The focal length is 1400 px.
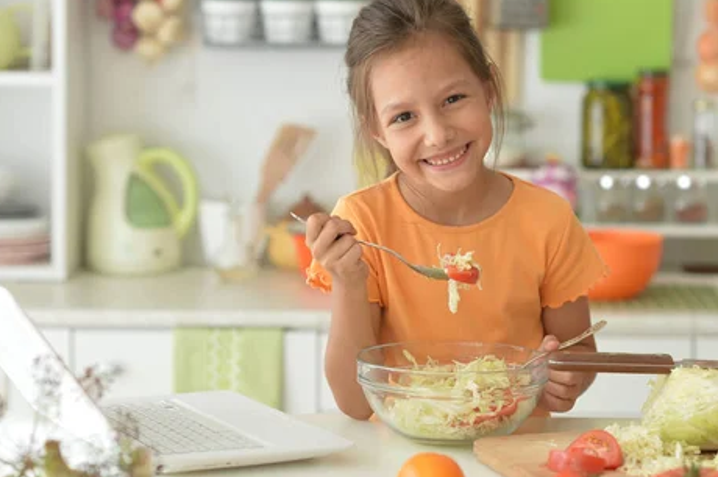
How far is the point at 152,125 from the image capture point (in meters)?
3.41

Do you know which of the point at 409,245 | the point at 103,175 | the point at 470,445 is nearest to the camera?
the point at 470,445

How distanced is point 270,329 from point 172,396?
1007 mm

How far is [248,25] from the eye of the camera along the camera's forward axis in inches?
127

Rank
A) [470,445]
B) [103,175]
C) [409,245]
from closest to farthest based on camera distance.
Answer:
[470,445] → [409,245] → [103,175]

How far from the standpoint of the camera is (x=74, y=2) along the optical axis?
3167 millimetres

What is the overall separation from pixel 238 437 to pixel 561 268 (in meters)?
0.61

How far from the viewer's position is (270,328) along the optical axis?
2777 mm

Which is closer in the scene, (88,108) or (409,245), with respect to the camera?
(409,245)

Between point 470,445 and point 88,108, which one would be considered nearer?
point 470,445

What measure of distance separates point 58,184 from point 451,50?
1477 millimetres

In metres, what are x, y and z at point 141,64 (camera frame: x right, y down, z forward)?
(-0.53, -0.42, 3.38)

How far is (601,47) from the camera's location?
327 cm

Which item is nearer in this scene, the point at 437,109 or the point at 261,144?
the point at 437,109

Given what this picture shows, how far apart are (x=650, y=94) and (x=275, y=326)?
1.06m

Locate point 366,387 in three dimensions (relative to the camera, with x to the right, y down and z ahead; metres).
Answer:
(0.01, 0.17, 1.61)

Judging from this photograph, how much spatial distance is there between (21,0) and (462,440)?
2150mm

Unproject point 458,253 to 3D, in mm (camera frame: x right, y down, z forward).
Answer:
(138, 21, 1954)

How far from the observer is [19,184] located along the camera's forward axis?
11.2ft

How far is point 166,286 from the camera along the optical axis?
3.11m

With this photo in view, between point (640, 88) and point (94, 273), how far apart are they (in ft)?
4.38

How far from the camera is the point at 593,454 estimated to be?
1458 millimetres

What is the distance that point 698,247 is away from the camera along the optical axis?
335 cm
